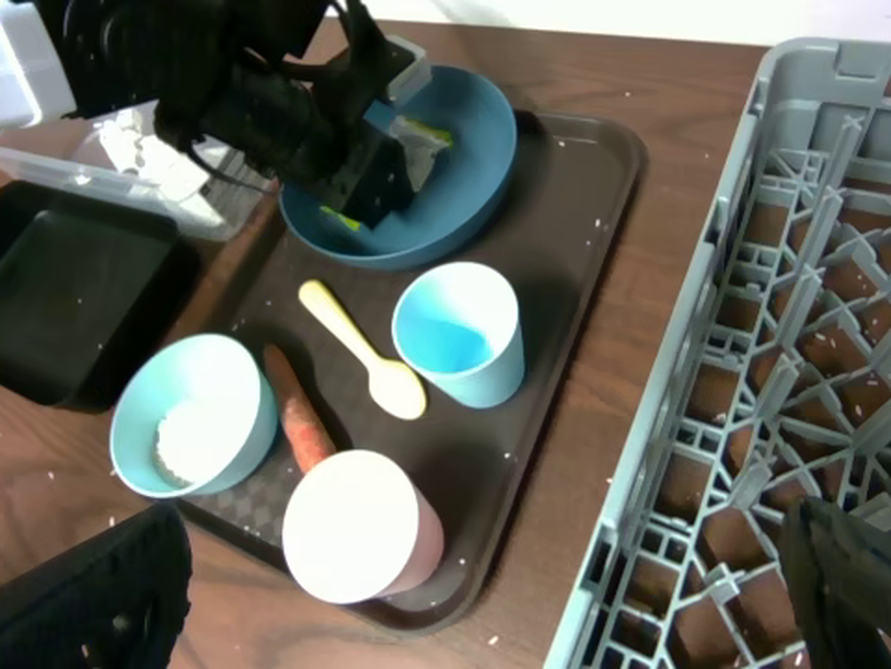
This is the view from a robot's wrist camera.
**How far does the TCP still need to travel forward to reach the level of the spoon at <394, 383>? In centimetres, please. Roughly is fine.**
roughly 31 cm

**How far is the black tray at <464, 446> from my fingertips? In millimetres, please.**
roughly 314 mm

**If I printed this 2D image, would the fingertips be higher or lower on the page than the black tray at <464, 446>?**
lower

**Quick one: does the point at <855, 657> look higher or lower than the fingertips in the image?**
lower

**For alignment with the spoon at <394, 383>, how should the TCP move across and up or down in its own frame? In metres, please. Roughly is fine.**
left 0.06 m, down 0.14 m

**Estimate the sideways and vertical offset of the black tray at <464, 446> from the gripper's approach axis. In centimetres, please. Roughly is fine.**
left 1 cm, down 17 cm

